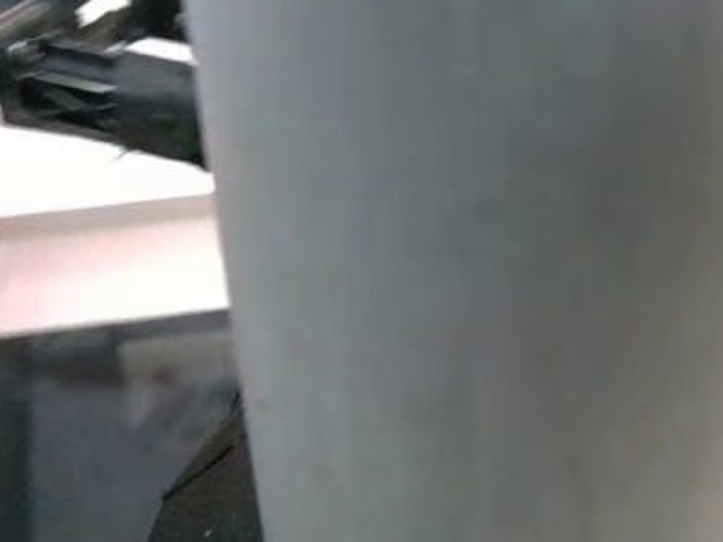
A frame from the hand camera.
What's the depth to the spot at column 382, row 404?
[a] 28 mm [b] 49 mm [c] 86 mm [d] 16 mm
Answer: b
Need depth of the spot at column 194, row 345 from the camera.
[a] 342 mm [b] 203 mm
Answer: a
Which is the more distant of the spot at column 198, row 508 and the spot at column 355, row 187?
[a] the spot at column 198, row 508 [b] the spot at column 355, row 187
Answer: a
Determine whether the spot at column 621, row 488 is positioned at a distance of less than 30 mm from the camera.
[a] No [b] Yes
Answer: a
